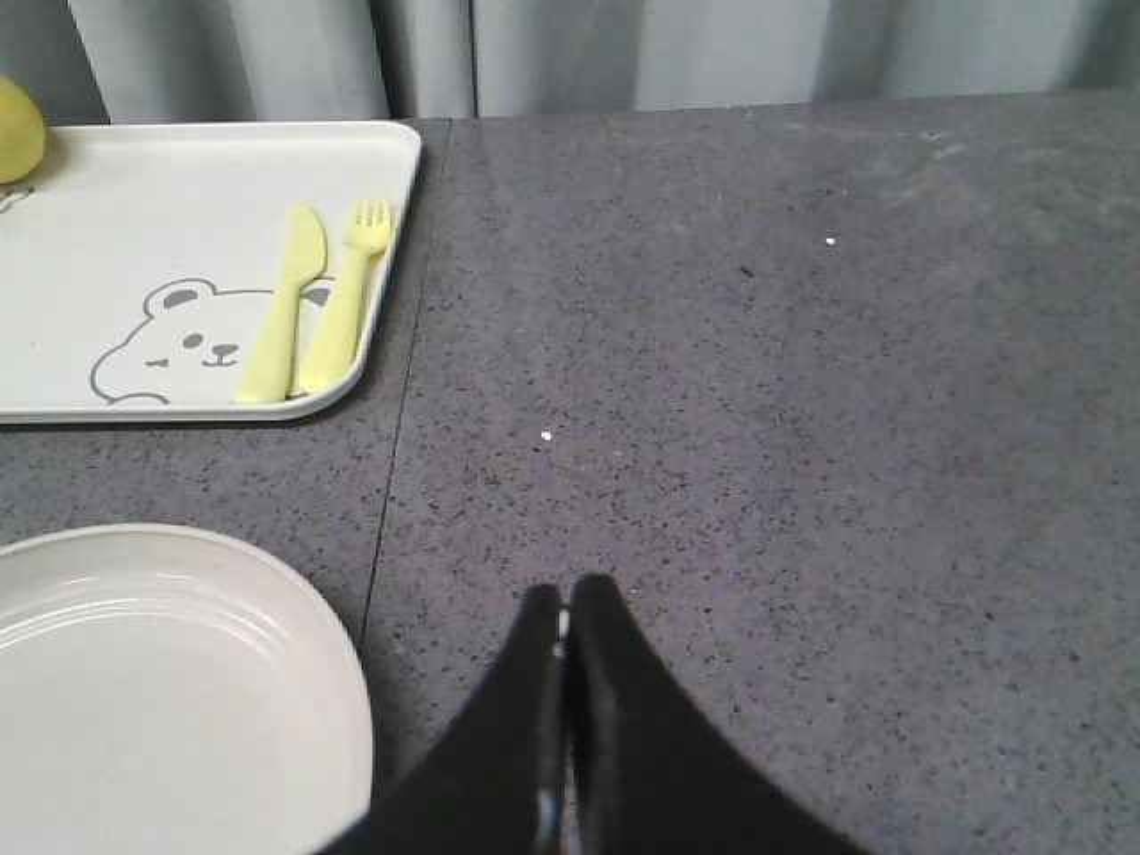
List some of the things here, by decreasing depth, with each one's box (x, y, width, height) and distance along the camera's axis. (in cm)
- white rectangular tray: [0, 121, 422, 301]; 47.6 cm
- yellow fork: [297, 194, 95, 200]; 40.7 cm
- yellow knife: [233, 203, 93, 200]; 39.9 cm
- white round plate: [0, 525, 372, 330]; 29.7 cm

